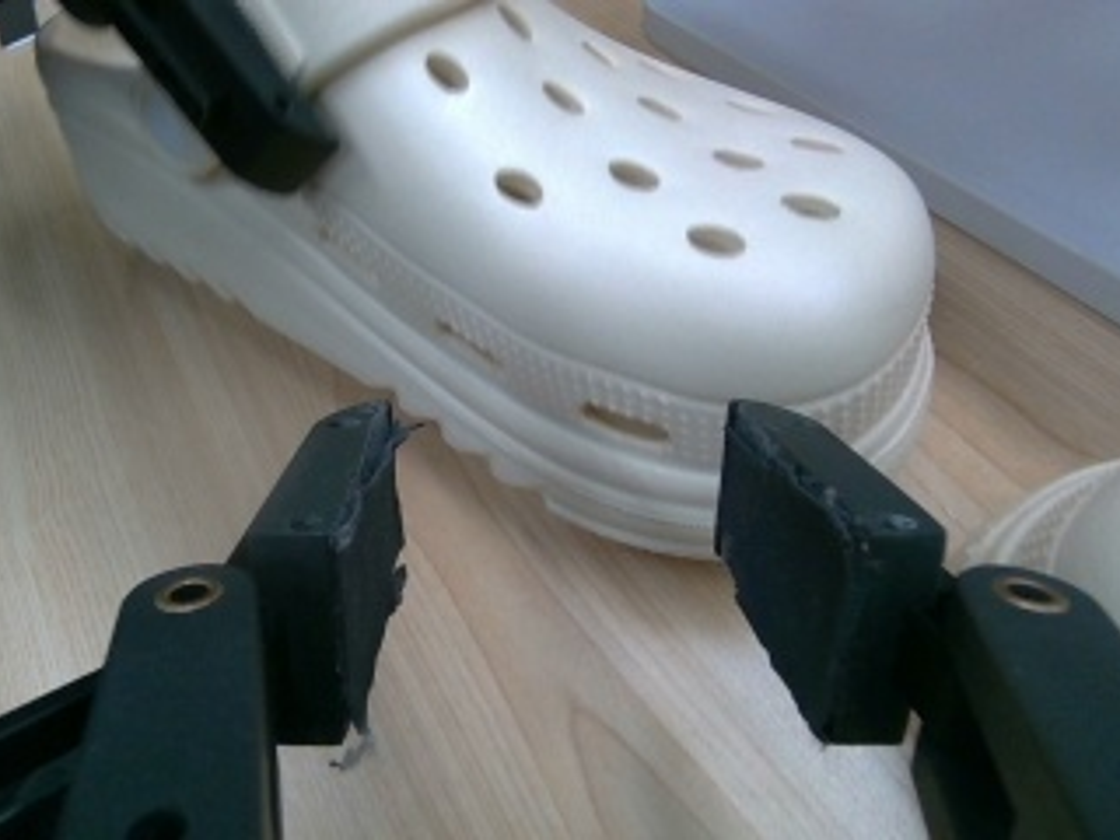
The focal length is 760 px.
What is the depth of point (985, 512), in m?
0.170
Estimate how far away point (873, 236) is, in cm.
14.1
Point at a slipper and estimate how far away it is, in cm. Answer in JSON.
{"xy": [589, 250], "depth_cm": 13.5}
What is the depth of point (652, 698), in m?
0.163
